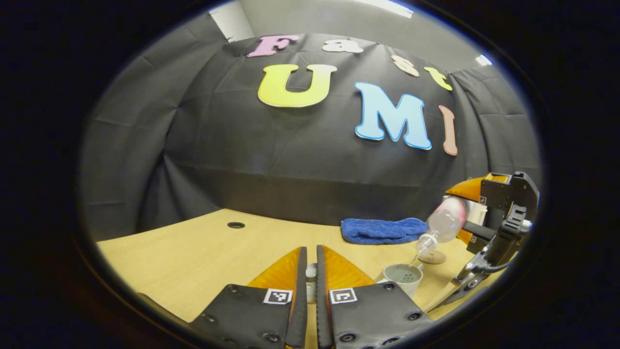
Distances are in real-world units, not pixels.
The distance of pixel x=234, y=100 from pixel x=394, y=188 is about 830 mm.
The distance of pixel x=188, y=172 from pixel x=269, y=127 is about 463 mm.
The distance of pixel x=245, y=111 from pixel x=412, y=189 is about 815 mm.
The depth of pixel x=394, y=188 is 560 mm.
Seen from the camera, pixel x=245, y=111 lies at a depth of 574 mm.
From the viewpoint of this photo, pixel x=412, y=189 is 556 mm away.
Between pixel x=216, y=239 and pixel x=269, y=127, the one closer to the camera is pixel x=216, y=239.
